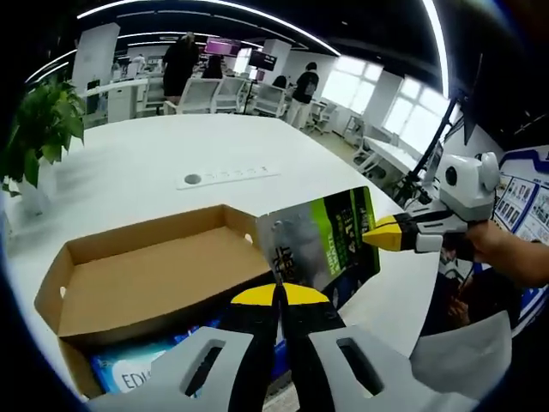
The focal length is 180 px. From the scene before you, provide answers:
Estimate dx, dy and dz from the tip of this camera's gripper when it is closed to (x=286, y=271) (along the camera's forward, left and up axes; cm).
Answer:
(0.1, -0.6, 0.2)

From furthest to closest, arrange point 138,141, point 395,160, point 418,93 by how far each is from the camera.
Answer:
1. point 418,93
2. point 395,160
3. point 138,141

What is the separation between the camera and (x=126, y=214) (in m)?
0.26

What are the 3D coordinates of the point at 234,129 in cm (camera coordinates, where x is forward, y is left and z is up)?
(72.5, 20.1, 32.4)

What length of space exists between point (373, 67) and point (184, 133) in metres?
5.48

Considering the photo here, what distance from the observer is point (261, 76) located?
315.4 cm

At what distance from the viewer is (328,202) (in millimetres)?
160

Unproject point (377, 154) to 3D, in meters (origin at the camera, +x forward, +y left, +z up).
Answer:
(1.927, -1.180, 0.605)

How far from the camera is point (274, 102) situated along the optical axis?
9.080 feet

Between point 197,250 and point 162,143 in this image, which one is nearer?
point 197,250

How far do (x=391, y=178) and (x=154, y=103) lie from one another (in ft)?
12.04

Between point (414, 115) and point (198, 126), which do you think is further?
point (414, 115)

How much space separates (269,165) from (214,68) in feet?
8.47

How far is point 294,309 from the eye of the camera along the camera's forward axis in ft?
0.24

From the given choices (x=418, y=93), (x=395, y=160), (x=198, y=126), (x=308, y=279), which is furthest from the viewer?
(x=418, y=93)

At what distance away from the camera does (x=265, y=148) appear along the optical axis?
0.64 meters

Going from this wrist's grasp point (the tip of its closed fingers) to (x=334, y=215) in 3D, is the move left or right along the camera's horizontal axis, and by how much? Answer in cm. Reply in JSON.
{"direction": "right", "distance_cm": 5.2}

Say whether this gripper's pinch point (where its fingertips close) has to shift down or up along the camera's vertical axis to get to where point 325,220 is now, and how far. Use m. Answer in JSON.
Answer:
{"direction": "up", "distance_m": 0.036}

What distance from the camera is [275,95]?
8.839 feet

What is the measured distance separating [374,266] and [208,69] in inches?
117.34

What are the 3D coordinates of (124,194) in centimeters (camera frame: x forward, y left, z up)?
(28.4, 33.7, 2.0)

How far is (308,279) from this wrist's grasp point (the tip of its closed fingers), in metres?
0.03

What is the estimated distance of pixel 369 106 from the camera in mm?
4005

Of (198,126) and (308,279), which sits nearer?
(308,279)

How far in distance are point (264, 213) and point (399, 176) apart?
2.54 meters

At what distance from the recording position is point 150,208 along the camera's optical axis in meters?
0.29

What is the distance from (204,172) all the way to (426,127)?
16.276ft
